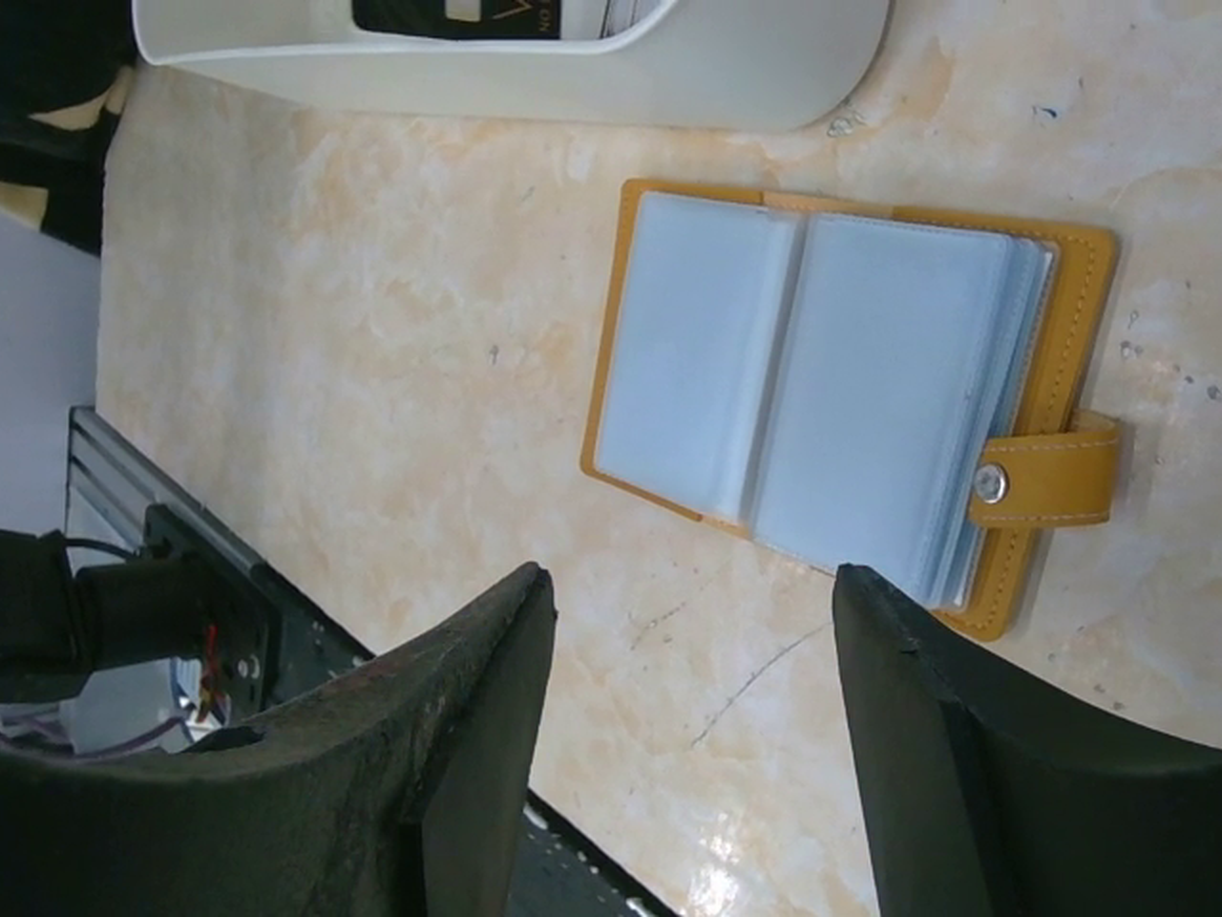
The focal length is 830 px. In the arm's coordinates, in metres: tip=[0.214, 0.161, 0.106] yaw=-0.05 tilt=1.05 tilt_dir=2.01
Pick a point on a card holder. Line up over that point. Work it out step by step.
Card holder: pixel (1047, 457)
Spot straight below the gripper: (898, 546)
Gap right in the image ~ 0.038 m
Gap up in the image ~ 0.023 m
Image right, in the arm's axes = (cos(yaw), sin(yaw)) = (cos(-0.05), sin(-0.05)) = (0.999, -0.050)
Image up, in the arm's axes = (-sin(yaw), cos(yaw)) = (0.050, 0.999)
Move = gap right * image right + gap up * image up = 0.038 * (0.999, -0.050) + 0.023 * (0.050, 0.999) = (0.039, 0.021) m
Target = tip + move = (0.214, 0.161) + (0.039, 0.021) = (0.253, 0.182) m
Distance to move = sqrt(0.039**2 + 0.021**2) = 0.044 m
Lined up before moving (within 0.02 m)? 0.044 >= 0.02, so no
